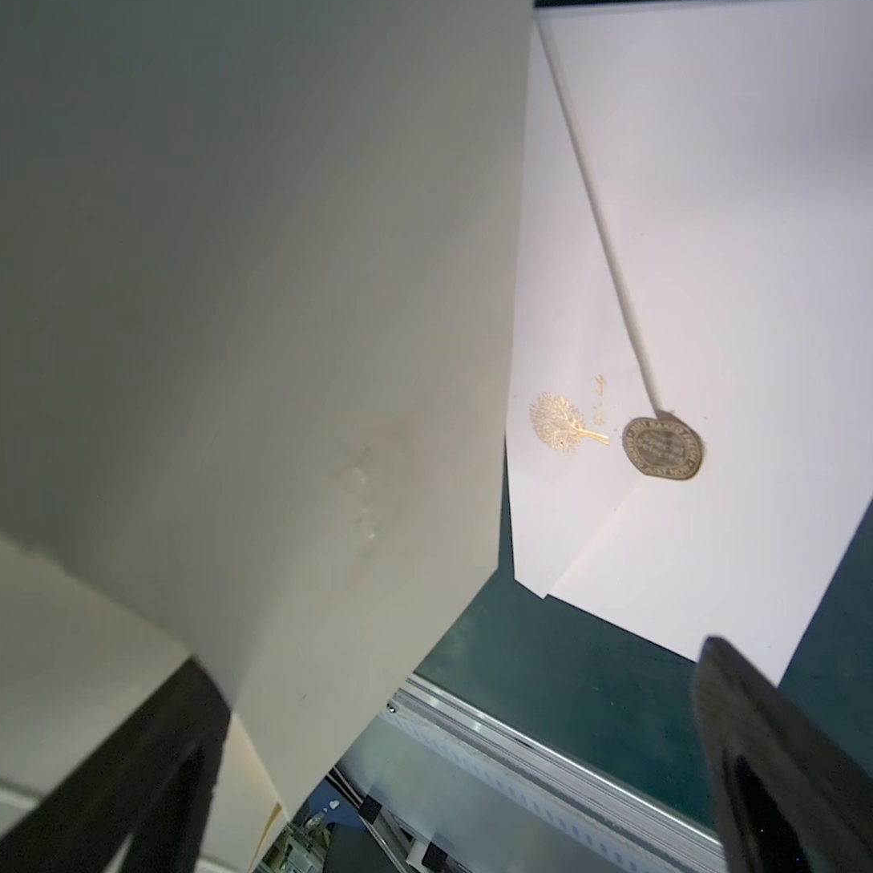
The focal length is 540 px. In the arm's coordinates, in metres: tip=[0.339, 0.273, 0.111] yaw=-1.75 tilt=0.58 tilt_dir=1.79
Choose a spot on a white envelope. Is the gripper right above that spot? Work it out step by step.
White envelope: at (847, 256)
Where the gripper would land: (627, 363)
Gap right in the picture ≈ 0.039 m
Gap up in the picture ≈ 0.045 m
Picture right, in the arm's axes = (cos(yaw), sin(yaw)) = (cos(-1.75), sin(-1.75)) = (-0.178, -0.984)
Picture up, in the arm's axes = (-sin(yaw), cos(yaw)) = (0.984, -0.178)
Move = gap right · picture right + gap up · picture up = 0.039 · (-0.178, -0.984) + 0.045 · (0.984, -0.178) = (0.037, -0.046) m
Goal = tip + move = (0.339, 0.273) + (0.037, -0.046) = (0.376, 0.227) m
Distance to move = √(0.037² + (-0.046)²) = 0.059 m
Lined up (within 0.02 m)? 0.059 ≥ 0.02, so no
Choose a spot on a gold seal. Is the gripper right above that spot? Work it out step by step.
Gold seal: at (663, 447)
Where the gripper would land: (627, 363)
Gap right in the picture ≈ 0.016 m
Gap up in the picture ≈ -0.025 m
Picture right, in the arm's axes = (cos(yaw), sin(yaw)) = (cos(-1.75), sin(-1.75)) = (-0.178, -0.984)
Picture up, in the arm's axes = (-sin(yaw), cos(yaw)) = (0.984, -0.178)
Move = gap right · picture right + gap up · picture up = 0.016 · (-0.178, -0.984) + (-0.025) · (0.984, -0.178) = (-0.027, -0.011) m
Goal = tip + move = (0.339, 0.273) + (-0.027, -0.011) = (0.312, 0.262) m
Distance to move = √((-0.027)² + (-0.011)²) = 0.029 m
Lined up (within 0.02 m)? 0.029 ≥ 0.02, so no
